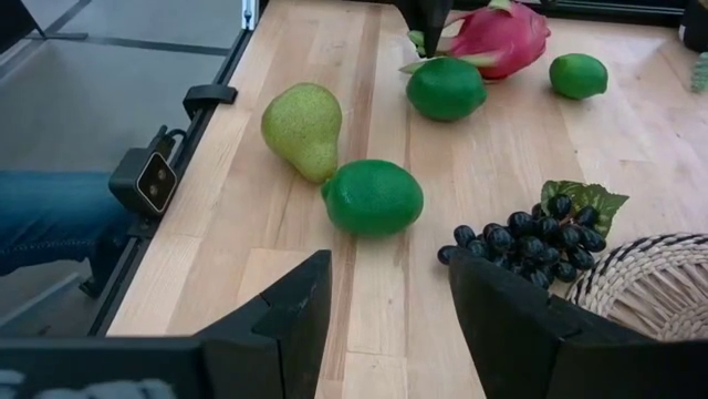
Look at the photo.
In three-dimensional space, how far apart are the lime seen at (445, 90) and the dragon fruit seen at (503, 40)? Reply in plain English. I'd say 0.101 m.
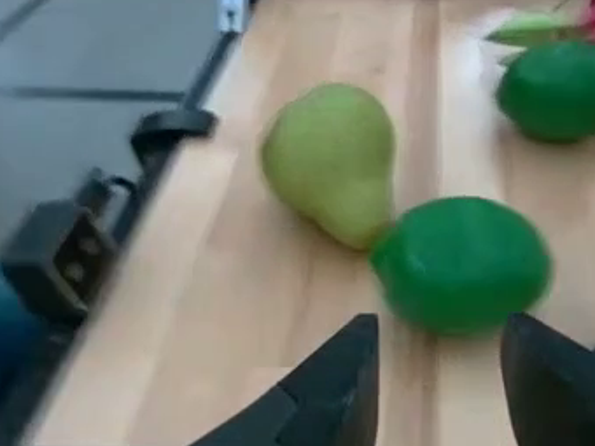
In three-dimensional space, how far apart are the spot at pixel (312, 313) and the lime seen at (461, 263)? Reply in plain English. I'd say 0.091 m.
